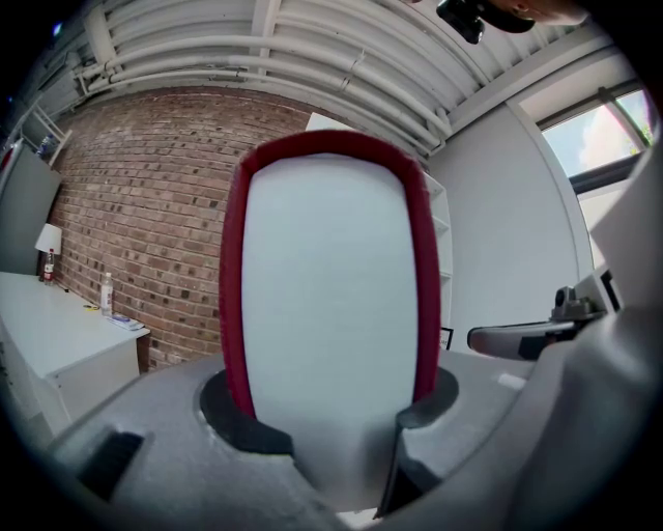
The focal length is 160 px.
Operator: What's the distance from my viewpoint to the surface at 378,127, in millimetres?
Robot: 1214 millimetres
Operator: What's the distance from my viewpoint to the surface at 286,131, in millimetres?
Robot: 872 millimetres
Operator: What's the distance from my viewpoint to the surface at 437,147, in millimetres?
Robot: 1198 millimetres
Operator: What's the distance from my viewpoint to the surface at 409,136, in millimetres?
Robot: 1142 millimetres
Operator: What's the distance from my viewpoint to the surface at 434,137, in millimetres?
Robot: 1068 millimetres
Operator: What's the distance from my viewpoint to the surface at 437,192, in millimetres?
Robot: 973 millimetres
